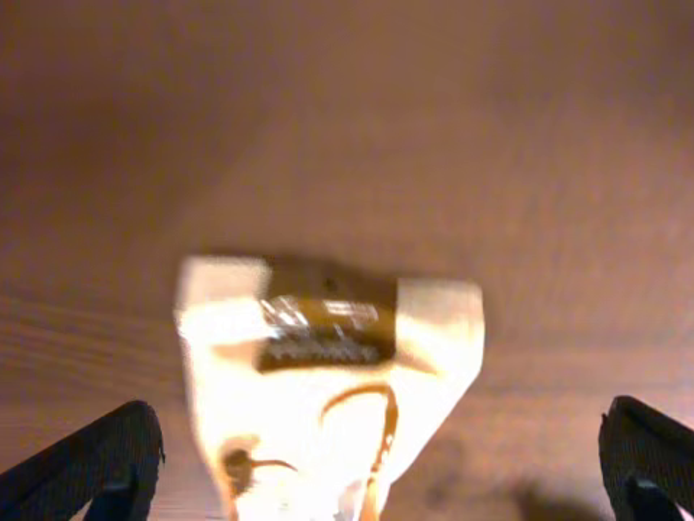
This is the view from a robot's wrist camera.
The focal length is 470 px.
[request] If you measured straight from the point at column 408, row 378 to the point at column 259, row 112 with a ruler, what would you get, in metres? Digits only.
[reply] 0.168
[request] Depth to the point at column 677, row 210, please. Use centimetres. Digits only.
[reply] 22.6
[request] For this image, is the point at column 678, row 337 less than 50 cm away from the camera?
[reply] Yep.
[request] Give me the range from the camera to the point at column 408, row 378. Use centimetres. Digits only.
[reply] 20.7
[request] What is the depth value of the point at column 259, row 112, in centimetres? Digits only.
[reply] 27.0
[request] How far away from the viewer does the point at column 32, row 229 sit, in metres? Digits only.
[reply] 0.289
